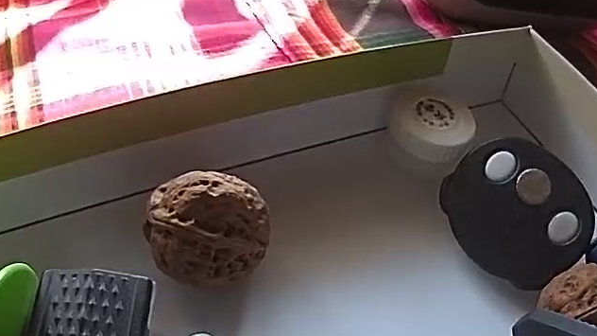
Q1. If a grasp were aimed at the exact centre of this view, on which side of the gripper would the white cap at (432, 127) be, right or left?
A1. right

Q2. To centre the white cap at (432, 127) in view, should the wrist camera pan left or right?
A2. right

